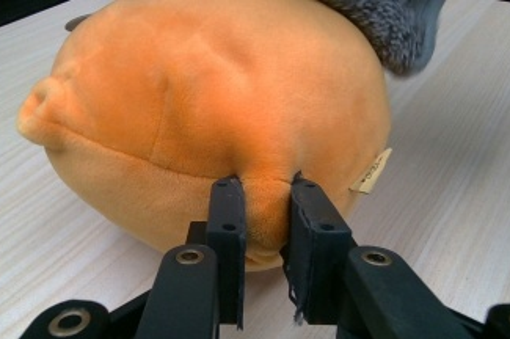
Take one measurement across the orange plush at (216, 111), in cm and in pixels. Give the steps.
Actual size ≈ 10.6 cm
Endpoints: (80, 25), (353, 199)
Size in pixels = √((353 − 80)² + (199 − 25)²) = 324 px
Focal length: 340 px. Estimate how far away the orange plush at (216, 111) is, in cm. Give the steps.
Depth = focal length × actual size ÷ size in pixels = 340 × 10.6 ÷ 324 = 11.1 cm
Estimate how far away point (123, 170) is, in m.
0.10
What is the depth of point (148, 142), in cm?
9.5
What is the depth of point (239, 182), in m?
0.09
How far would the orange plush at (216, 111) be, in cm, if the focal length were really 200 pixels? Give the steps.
Depth = focal length × actual size ÷ size in pixels = 200 × 10.6 ÷ 324 = 6.5 cm
